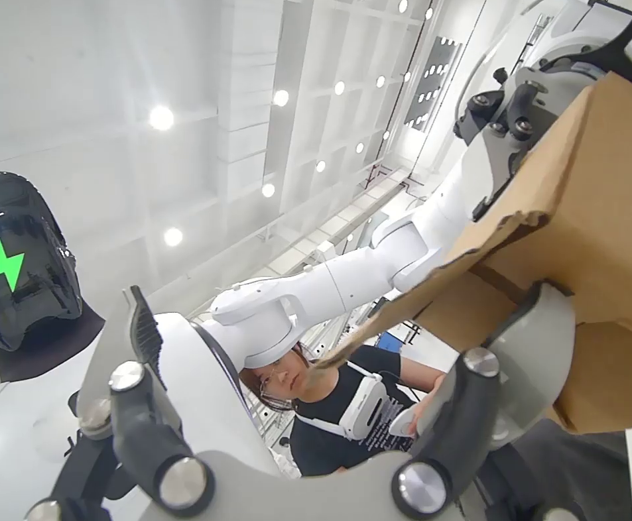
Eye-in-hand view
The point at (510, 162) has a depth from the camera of 0.14 m.
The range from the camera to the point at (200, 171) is 4.57 m.
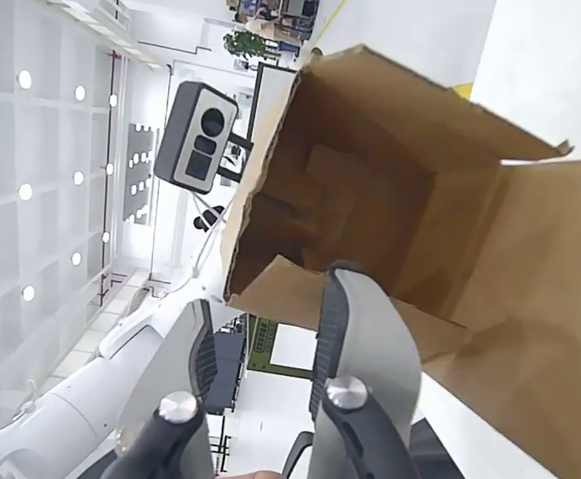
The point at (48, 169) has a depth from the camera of 5.50 m.
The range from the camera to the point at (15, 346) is 4.96 m.
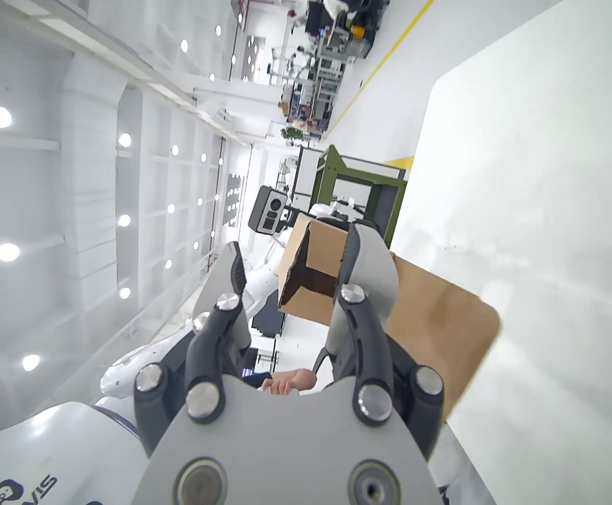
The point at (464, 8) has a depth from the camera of 1.23 m.
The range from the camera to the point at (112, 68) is 3.37 m.
